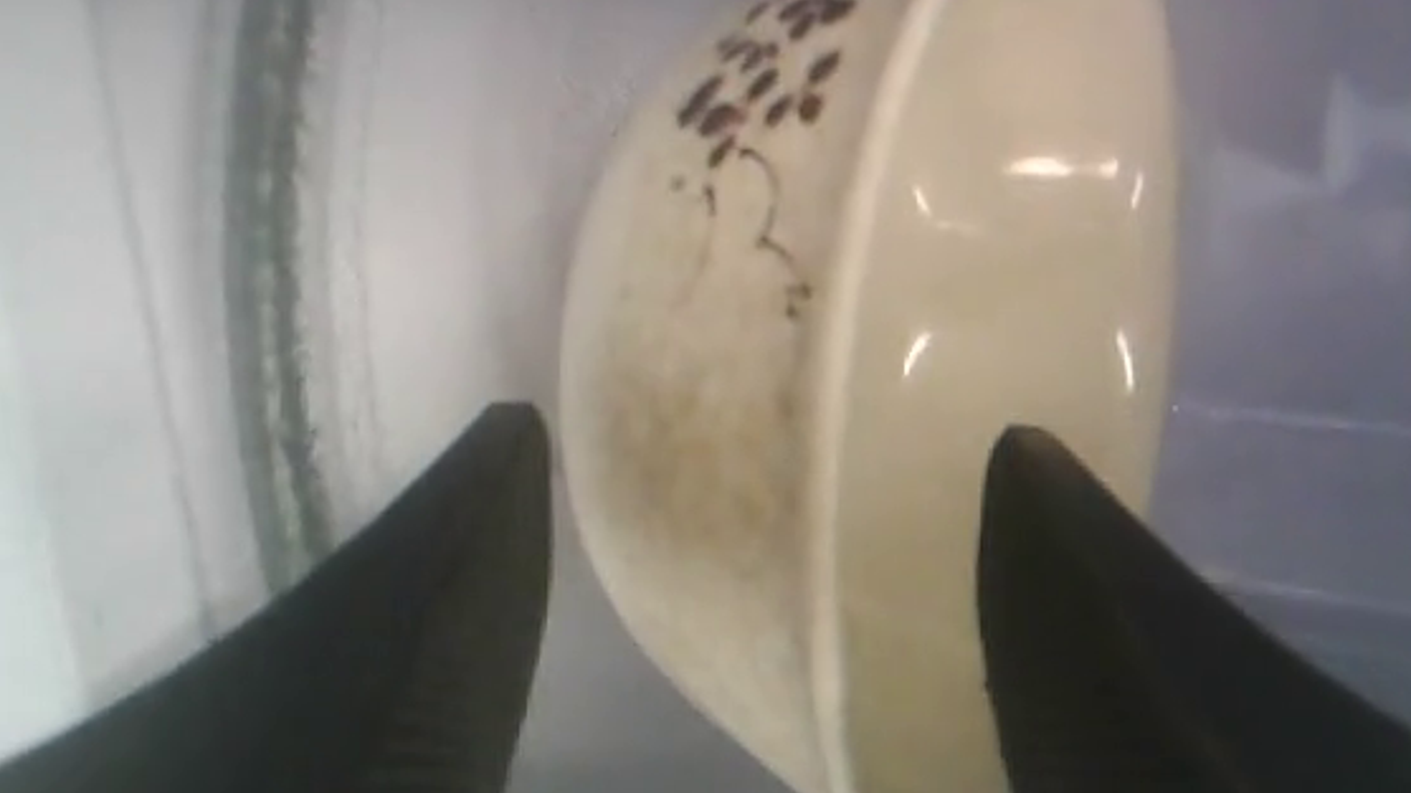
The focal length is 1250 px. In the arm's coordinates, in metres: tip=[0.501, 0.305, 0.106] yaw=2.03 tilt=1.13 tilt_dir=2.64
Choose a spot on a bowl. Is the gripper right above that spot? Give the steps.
Bowl: at (1001, 196)
Going straight down, the gripper lands at: (685, 545)
Error right in the image: about 0.071 m
Error up in the image: about 0.049 m
Image right, in the arm's axes = (cos(yaw), sin(yaw)) = (cos(2.03), sin(2.03)) = (-0.443, 0.896)
Image up, in the arm's axes = (-sin(yaw), cos(yaw)) = (-0.896, -0.443)
Move = error right * image right + error up * image up = 0.071 * (-0.443, 0.896) + 0.049 * (-0.896, -0.443) = (-0.075, 0.042) m
New position = tip + move = (0.501, 0.305) + (-0.075, 0.042) = (0.426, 0.347) m
Length of the move = sqrt((-0.075)^2 + 0.042^2) = 0.086 m
Lined up (within 0.02 m)? 0.086 >= 0.02, so no
